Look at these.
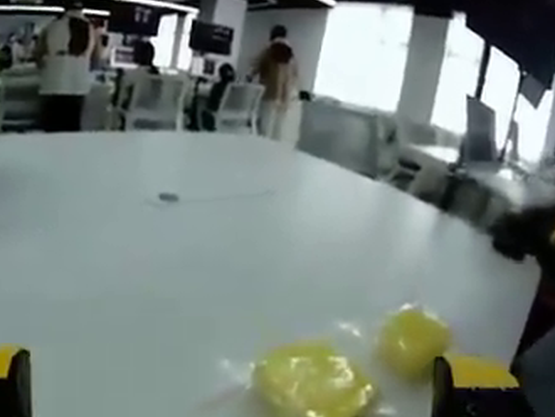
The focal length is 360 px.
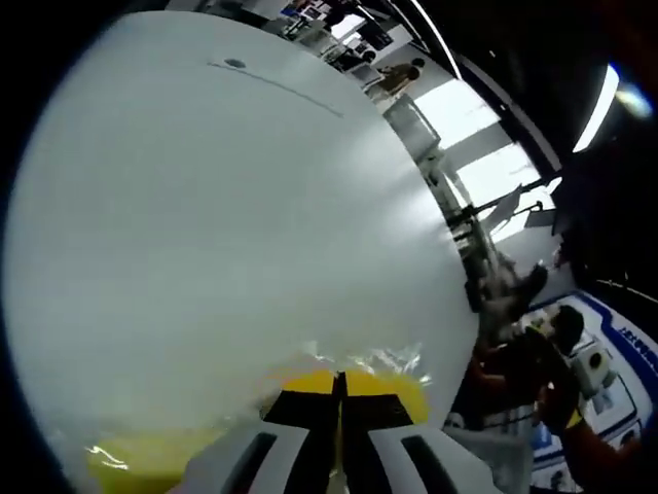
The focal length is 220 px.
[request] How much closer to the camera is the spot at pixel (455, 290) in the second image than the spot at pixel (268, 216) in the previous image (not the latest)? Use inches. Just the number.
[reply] 7.5
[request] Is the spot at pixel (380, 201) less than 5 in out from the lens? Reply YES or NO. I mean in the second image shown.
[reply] NO.
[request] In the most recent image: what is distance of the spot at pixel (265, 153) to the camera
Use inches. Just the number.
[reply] 6.9
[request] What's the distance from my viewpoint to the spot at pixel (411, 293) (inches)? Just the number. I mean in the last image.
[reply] 11.0
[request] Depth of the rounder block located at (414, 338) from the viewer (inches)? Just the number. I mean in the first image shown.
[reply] 12.7
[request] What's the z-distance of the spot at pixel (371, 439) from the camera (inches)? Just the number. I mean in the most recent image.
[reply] 2.0
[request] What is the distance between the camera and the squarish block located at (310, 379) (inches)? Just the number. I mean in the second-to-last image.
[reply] 10.0
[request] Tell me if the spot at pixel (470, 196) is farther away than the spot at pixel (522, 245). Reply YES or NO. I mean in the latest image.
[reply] YES.
